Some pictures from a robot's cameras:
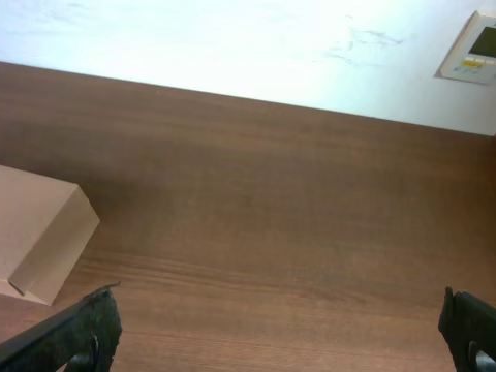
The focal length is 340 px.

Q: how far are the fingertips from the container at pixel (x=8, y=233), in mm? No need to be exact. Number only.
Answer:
425
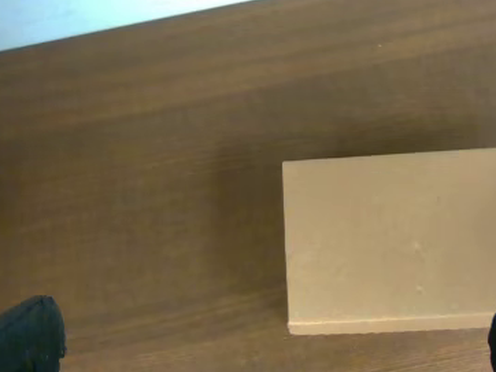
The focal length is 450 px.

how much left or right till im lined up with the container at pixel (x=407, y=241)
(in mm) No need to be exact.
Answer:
right: 96
